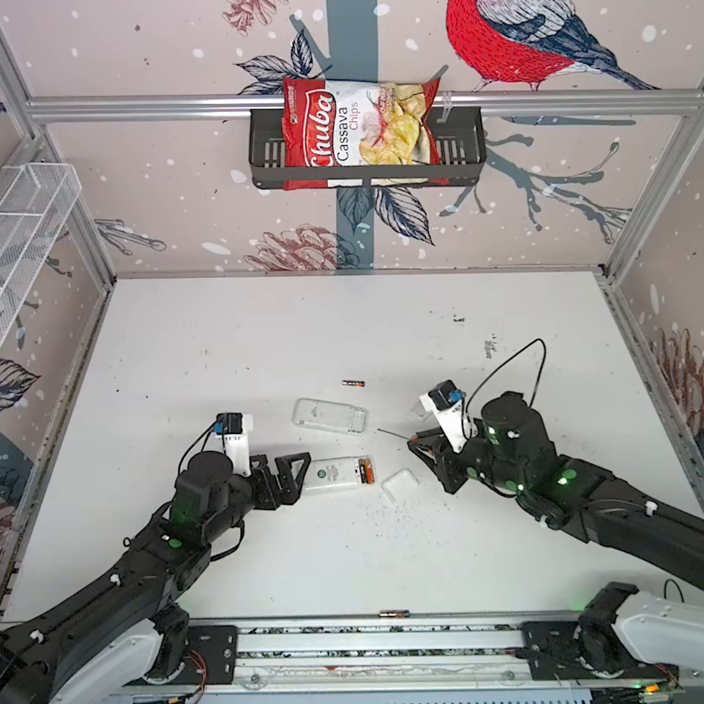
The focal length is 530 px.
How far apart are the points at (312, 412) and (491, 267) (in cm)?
59.7
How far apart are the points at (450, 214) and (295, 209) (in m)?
0.342
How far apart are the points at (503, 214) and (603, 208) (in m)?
0.212
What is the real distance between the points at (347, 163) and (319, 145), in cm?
5.6
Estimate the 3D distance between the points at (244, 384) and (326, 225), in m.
0.401
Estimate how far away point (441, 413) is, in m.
0.729
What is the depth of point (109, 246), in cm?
122.0
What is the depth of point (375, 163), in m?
0.904
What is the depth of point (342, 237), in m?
1.216
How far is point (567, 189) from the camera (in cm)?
112.0
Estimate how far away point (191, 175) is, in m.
1.090
